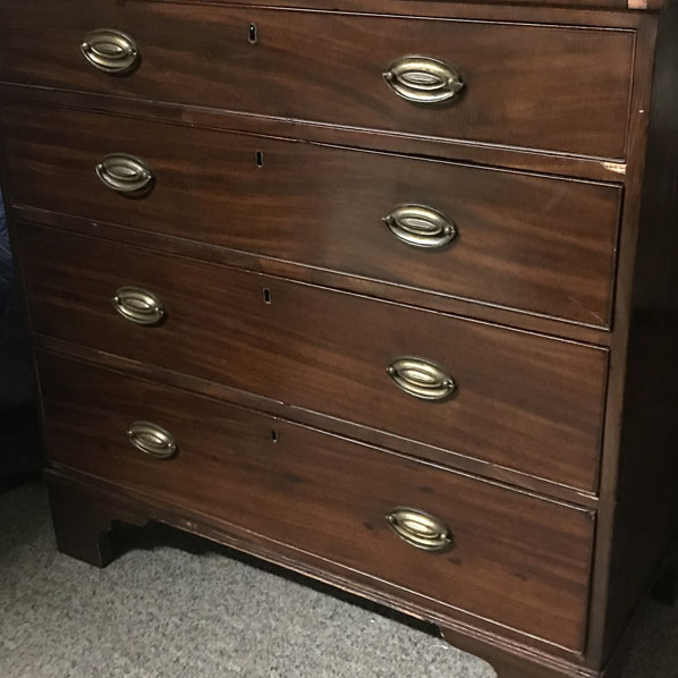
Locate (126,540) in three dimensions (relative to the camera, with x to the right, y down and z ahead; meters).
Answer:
(-0.33, 0.32, 1.64)

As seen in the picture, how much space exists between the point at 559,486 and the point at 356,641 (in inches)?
18.2

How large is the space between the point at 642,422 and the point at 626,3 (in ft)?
1.50

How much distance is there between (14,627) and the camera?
146cm

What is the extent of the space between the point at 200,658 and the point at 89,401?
0.38 m

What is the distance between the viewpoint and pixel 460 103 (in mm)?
996

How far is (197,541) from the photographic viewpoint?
1.63m

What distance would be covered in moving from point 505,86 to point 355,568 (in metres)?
0.65

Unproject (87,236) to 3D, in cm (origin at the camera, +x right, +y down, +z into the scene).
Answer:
(-32, -13, 135)

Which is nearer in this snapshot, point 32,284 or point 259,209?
point 259,209

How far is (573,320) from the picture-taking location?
102 centimetres

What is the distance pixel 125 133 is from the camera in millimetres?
1246

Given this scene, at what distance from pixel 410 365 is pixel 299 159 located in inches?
10.1

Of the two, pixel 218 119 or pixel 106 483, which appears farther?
pixel 106 483

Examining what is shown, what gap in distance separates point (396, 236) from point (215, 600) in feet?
2.23

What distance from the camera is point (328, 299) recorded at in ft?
3.87

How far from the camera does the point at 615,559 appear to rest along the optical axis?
113 cm

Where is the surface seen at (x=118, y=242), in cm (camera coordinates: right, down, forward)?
(-28, -12, 132)

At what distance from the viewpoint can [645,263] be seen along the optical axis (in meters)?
1.00

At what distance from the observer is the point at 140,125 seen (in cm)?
123

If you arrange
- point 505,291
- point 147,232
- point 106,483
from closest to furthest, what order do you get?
point 505,291 → point 147,232 → point 106,483

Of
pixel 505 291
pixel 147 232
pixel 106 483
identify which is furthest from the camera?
pixel 106 483

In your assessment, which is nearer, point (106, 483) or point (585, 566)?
point (585, 566)
